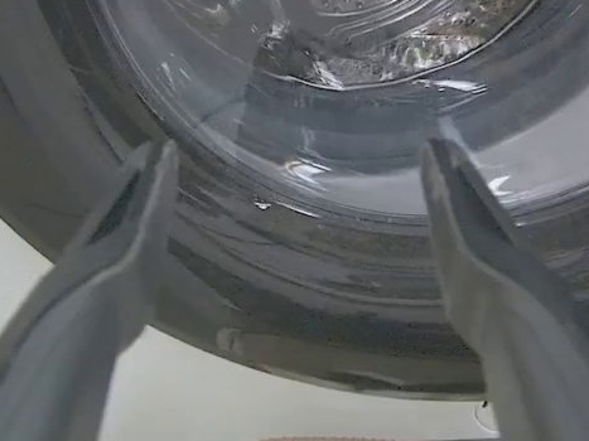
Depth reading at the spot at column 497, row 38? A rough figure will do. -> Approx. 36 cm.
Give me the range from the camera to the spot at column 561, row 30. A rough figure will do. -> Approx. 35 cm.
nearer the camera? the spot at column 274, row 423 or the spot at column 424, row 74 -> The spot at column 424, row 74.
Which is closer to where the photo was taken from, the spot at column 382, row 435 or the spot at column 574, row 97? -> The spot at column 574, row 97.
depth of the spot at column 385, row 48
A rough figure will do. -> Approx. 36 cm.
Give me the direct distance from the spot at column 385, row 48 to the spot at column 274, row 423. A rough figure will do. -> Approx. 32 cm.
